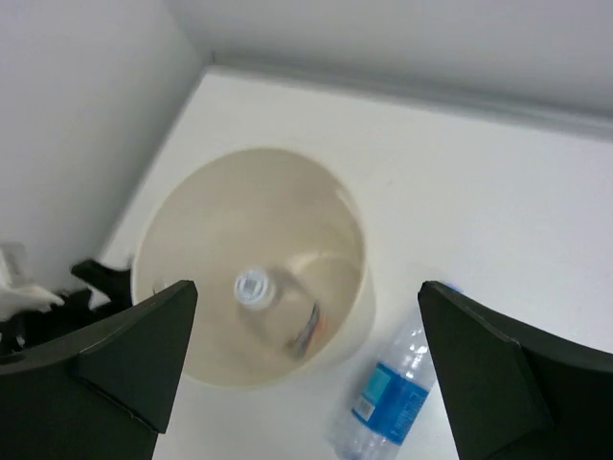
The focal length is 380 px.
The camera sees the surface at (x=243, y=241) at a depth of 41.8 cm.
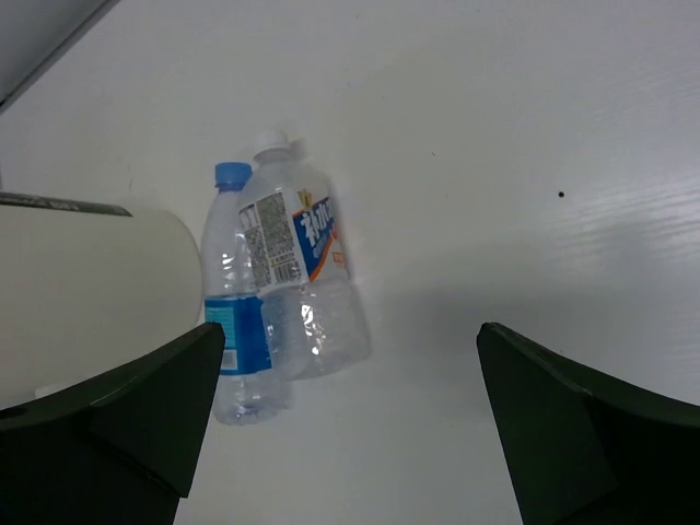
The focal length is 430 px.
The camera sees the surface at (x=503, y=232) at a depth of 28.8 cm.
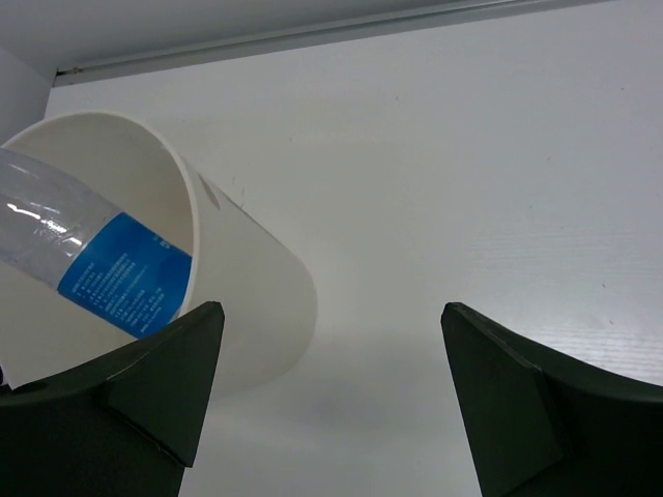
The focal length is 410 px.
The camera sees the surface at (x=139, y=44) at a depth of 60.1 cm.
